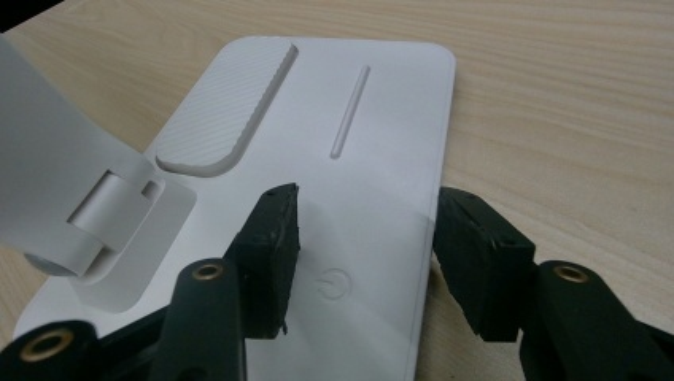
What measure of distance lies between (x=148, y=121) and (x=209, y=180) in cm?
8.5

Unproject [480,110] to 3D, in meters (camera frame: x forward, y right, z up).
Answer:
(0.152, 0.064, 0.035)

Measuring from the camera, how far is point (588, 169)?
0.408 feet

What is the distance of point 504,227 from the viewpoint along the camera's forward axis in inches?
2.80

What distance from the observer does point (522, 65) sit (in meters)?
0.164

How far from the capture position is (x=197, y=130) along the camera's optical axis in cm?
15.0

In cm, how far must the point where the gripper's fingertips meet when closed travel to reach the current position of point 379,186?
1.4

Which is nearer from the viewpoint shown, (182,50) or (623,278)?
(623,278)

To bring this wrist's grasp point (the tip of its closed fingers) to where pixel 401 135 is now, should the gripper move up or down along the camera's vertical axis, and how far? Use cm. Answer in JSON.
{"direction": "up", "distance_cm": 2.8}

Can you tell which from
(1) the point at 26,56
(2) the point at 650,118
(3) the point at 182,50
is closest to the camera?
(2) the point at 650,118

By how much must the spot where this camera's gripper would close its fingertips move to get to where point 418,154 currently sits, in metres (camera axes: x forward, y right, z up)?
(0.011, 0.020, 0.019)

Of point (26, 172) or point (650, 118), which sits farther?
point (650, 118)

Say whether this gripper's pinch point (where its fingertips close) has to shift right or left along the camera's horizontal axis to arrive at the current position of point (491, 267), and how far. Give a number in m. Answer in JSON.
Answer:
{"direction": "right", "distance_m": 0.021}

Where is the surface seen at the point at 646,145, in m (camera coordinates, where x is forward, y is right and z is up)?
(0.126, 0.114, 0.016)

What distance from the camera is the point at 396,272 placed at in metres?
0.102

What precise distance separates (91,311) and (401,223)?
9.3 cm

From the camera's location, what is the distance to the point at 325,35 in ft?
0.701

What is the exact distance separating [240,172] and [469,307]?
9.6 cm

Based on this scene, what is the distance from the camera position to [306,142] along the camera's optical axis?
5.47 inches

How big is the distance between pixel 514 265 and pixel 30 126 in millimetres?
118

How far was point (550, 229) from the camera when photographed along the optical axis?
11.3 centimetres

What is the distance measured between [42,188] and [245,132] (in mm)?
71

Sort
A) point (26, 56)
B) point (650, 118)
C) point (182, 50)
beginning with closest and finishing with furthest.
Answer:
1. point (650, 118)
2. point (182, 50)
3. point (26, 56)

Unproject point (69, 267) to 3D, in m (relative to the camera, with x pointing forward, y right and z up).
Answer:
(0.095, -0.074, -0.022)

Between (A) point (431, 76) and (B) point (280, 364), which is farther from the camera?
(A) point (431, 76)

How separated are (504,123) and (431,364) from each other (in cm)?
10.1

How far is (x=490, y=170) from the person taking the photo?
0.132 metres
